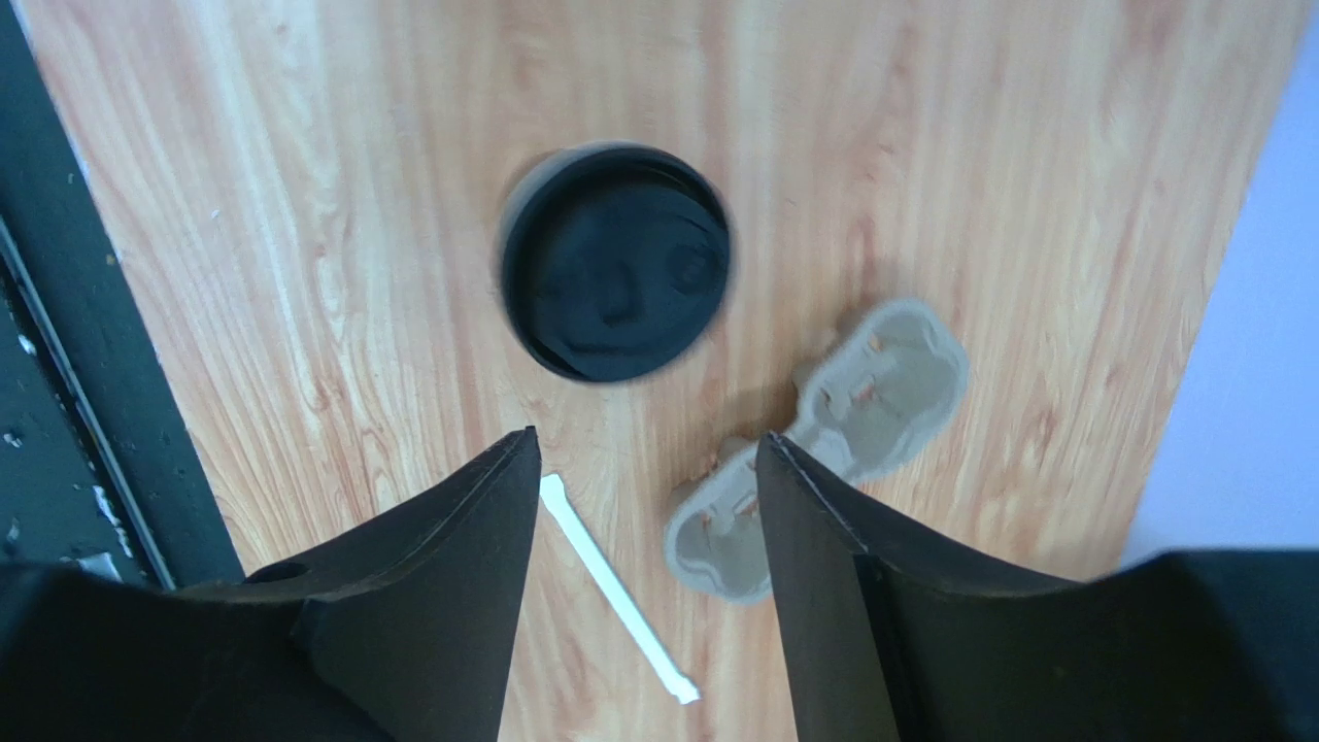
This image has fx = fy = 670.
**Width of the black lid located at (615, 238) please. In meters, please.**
0.080 m

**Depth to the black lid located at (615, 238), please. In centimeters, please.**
22.0 cm

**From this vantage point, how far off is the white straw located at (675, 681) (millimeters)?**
484 mm

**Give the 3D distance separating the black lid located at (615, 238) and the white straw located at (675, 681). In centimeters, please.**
38.1 cm

